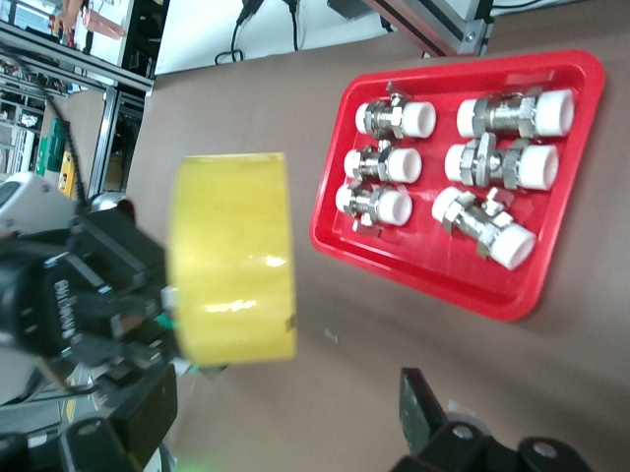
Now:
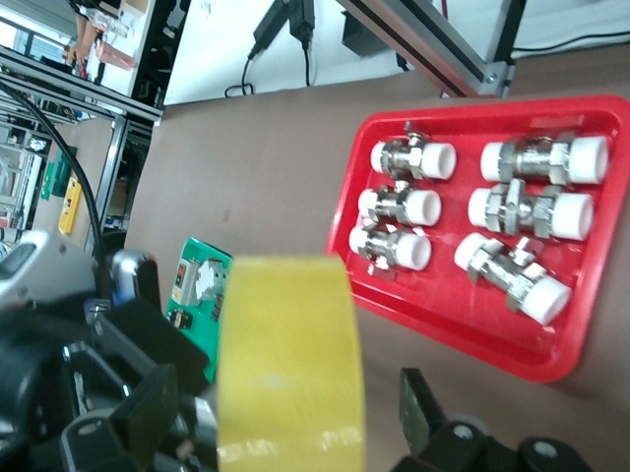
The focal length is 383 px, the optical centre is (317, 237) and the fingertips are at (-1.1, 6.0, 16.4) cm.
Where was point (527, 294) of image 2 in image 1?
[494, 241]
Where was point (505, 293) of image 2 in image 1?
[476, 242]
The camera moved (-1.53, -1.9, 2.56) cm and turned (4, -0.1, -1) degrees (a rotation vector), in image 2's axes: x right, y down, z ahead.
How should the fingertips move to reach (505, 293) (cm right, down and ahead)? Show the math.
Match in image 1: (476, 242)
Lens distortion: small
Without the rotation = (476, 242) rotated by (-4, 0.1, 1) degrees = (477, 272)
Shift in x = 477 - 505 = -28 px
Pixels from centre = 477 - 317 = 160 px
Depth = (focal length * move right - pixels from centre * move ahead) / shift = (383 * (-1.53) - 160 * 2.56) / (-28) = (-585.99 - 409.6) / (-28) = -995.59 / (-28) = 35.6 cm
Right of the camera ≈ 17.6 cm
Down from the camera ≈ 5.3 cm
Offset = (right, down, depth) - fingertips = (17.6, 5.3, 35.6) - (-1.1, 6.0, 16.4) = (18.7, -0.7, 19.2) cm
Between the fingers? no
